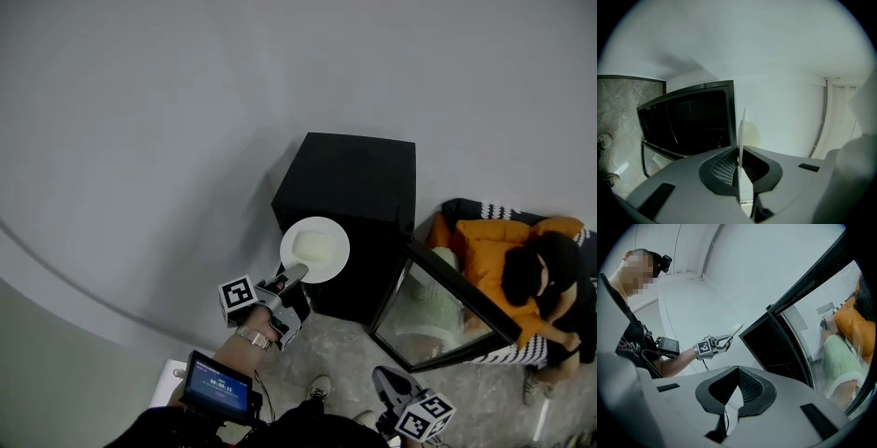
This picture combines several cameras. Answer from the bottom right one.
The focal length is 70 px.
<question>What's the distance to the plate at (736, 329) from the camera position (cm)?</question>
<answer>36.4 cm.</answer>
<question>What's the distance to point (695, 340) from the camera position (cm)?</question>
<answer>67.4 cm.</answer>
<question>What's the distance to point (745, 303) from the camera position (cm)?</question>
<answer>91.4 cm.</answer>
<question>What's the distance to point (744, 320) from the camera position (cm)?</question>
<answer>103.6 cm.</answer>
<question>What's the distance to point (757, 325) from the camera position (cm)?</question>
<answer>42.1 cm.</answer>
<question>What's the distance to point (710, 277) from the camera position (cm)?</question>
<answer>108.5 cm.</answer>
